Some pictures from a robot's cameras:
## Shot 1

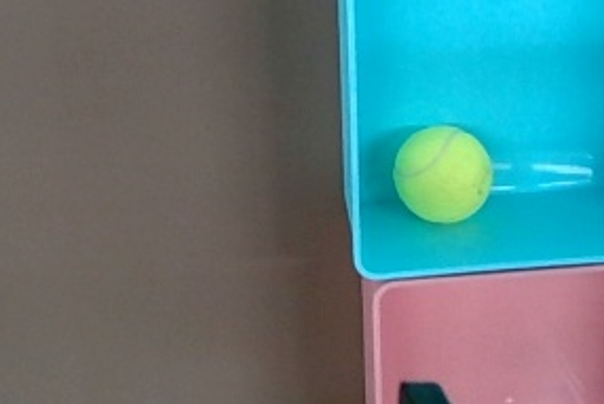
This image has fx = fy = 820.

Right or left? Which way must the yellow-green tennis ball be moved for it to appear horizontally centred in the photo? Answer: left
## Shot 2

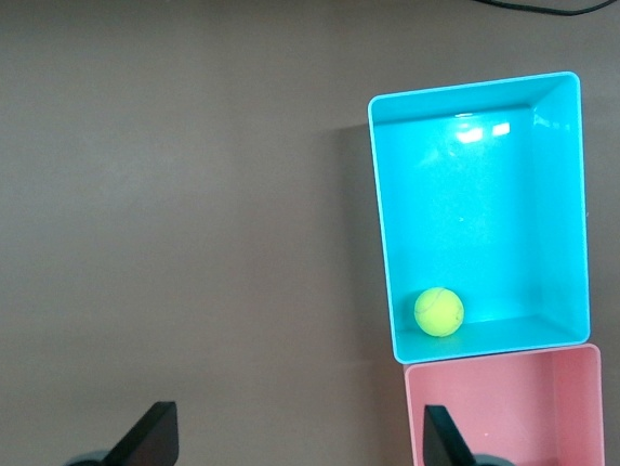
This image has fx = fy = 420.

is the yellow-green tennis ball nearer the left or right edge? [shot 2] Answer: right
